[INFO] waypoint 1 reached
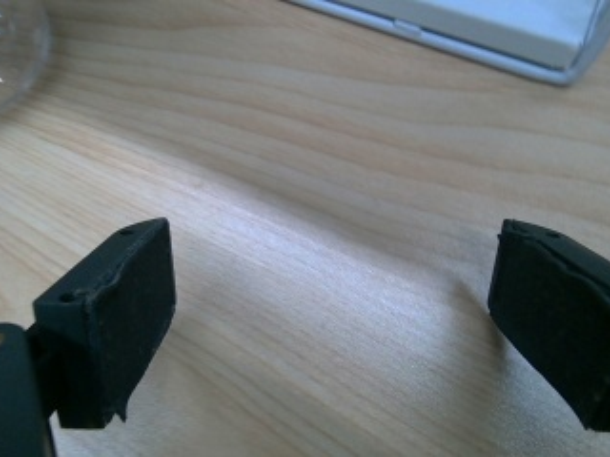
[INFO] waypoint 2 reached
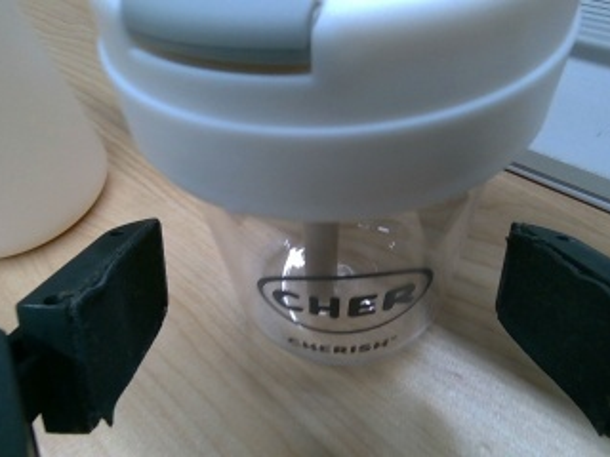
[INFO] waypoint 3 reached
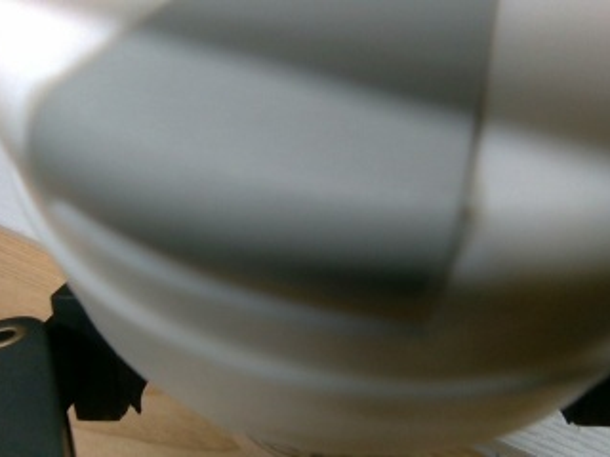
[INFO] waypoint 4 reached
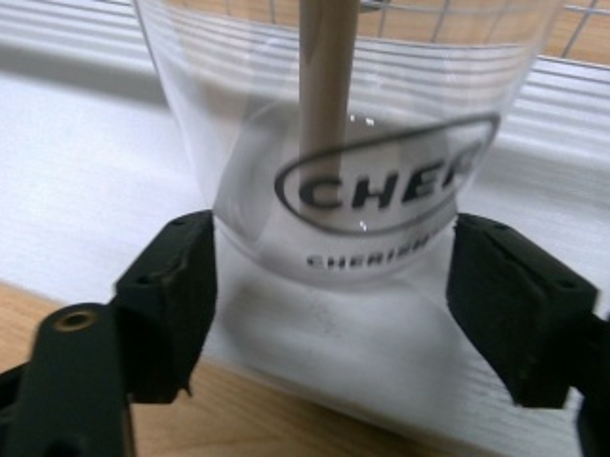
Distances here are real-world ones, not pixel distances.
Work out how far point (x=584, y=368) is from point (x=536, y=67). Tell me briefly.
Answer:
Going straight from point (x=584, y=368) to point (x=536, y=67) covers 5.5 inches.
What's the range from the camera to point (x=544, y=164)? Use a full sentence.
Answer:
In this image, the depth of point (x=544, y=164) is roughly 5.4 inches.
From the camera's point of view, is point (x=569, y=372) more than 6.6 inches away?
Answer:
No
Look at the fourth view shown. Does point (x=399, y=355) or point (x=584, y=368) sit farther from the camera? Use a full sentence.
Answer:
Of point (x=399, y=355) and point (x=584, y=368), the more remote from the camera is point (x=399, y=355).
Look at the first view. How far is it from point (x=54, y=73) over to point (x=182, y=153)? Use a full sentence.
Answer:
The direct distance between point (x=54, y=73) and point (x=182, y=153) works out to 2.6 inches.
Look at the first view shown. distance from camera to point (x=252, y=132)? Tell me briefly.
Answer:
The camera sees point (x=252, y=132) at a depth of 5.3 inches.
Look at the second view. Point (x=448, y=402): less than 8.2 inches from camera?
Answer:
Yes
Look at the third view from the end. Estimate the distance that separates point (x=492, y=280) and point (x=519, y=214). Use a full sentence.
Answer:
The direct distance between point (x=492, y=280) and point (x=519, y=214) works out to 1.4 inches.
